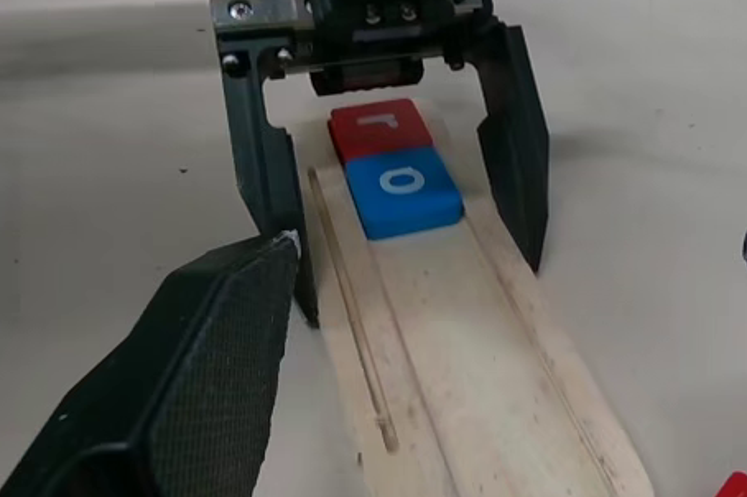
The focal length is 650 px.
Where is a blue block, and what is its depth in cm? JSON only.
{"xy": [405, 193], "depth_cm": 20.4}
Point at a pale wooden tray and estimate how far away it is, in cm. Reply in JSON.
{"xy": [504, 464], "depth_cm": 14.6}
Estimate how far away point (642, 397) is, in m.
0.16
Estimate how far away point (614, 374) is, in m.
0.17
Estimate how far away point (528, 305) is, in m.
0.18
